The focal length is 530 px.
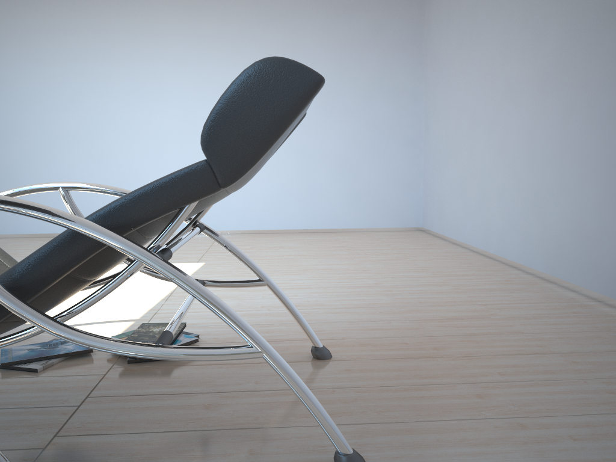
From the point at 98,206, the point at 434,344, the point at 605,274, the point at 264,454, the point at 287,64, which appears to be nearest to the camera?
the point at 287,64

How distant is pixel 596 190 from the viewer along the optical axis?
283cm

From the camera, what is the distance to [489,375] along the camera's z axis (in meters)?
1.82

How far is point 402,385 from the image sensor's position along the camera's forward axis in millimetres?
1746

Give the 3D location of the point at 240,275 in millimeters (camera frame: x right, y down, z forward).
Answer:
(-456, 301, 3627)

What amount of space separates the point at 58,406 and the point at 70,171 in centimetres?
477

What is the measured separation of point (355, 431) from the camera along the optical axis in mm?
1442

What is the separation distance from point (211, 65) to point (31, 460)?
16.7 feet

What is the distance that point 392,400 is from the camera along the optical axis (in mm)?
1628

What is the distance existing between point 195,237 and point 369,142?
220 cm

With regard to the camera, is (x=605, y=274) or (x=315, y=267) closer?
(x=605, y=274)

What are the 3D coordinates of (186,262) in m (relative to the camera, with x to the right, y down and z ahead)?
(-0.95, 0.25, 4.16)

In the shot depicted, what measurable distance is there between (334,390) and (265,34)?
16.1 ft

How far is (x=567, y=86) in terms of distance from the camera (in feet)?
10.1

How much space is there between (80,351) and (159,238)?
1.06m

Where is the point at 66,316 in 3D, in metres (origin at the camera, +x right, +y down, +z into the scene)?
(-0.56, 0.20, 1.23)

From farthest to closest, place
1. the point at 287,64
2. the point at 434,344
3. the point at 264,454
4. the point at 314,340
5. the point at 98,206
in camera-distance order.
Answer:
the point at 98,206, the point at 434,344, the point at 314,340, the point at 264,454, the point at 287,64

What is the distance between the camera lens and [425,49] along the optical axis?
5.93m

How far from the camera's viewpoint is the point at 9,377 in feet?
6.06

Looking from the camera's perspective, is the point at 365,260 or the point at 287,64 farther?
the point at 365,260

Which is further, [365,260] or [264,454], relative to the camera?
[365,260]

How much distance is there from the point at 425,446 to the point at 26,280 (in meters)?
1.04

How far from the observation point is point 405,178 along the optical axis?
609 cm
